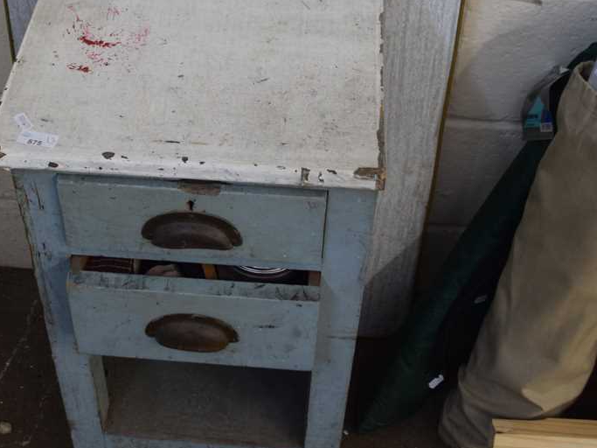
Input: what is distance of the cabinet top shelf at (201, 64) to the camera
Output: 1.24 metres
